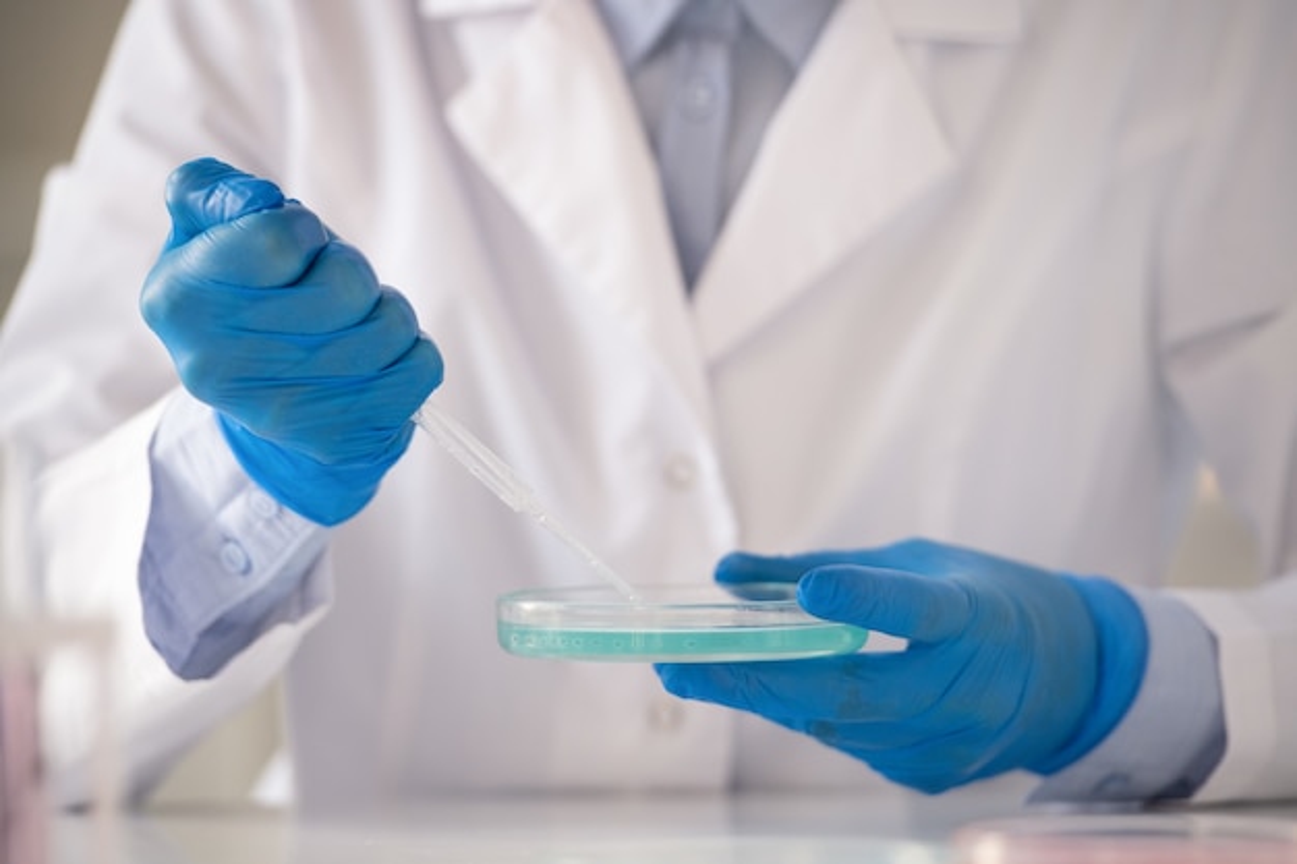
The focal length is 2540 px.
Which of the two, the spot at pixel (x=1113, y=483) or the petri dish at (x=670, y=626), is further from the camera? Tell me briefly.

That would be the spot at pixel (x=1113, y=483).

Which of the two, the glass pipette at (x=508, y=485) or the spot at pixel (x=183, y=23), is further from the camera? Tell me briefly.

That would be the spot at pixel (x=183, y=23).

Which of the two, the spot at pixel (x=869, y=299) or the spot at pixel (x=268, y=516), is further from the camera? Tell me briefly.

That would be the spot at pixel (x=869, y=299).

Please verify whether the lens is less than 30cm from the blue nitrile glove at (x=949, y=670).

No

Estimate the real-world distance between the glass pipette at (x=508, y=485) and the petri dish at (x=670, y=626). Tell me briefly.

Roughly 7.5cm in a straight line.

